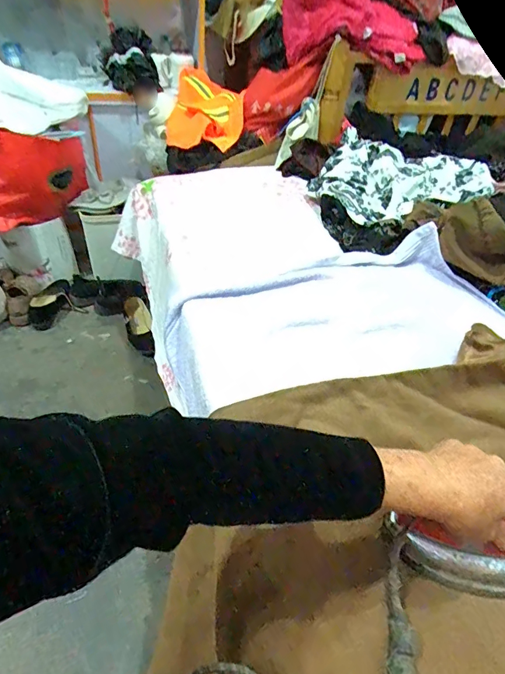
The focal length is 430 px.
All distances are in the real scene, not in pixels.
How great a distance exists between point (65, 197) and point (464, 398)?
1.416 metres

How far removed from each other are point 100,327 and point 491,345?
3.930ft

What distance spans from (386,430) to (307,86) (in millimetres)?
1013

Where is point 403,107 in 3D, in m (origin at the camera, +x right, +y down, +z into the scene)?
(0.461, -0.699, 1.277)

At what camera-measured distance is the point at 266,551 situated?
0.426m

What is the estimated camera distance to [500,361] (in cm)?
58.1

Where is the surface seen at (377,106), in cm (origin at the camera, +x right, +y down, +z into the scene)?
(37.2, -68.8, 125.5)

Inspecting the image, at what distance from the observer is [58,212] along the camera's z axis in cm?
155.3

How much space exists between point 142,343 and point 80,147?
2.073 feet

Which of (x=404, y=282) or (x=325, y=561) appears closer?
(x=325, y=561)

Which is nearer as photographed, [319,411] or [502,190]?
[319,411]

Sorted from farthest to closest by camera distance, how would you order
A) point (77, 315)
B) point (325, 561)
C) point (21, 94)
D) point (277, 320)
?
point (77, 315) → point (21, 94) → point (277, 320) → point (325, 561)

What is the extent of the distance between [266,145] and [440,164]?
1.577 feet

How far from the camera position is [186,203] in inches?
39.34

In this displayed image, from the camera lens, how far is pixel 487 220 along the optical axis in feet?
2.359

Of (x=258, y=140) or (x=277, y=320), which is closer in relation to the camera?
(x=277, y=320)

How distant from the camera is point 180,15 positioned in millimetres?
1565

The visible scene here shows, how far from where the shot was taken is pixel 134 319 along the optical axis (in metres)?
1.417

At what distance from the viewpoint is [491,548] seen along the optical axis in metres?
0.411

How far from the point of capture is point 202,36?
56.91 inches

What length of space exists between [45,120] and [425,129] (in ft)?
3.953

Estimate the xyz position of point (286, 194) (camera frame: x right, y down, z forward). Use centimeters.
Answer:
(8.7, -37.0, 109.7)

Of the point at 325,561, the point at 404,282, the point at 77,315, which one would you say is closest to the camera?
the point at 325,561
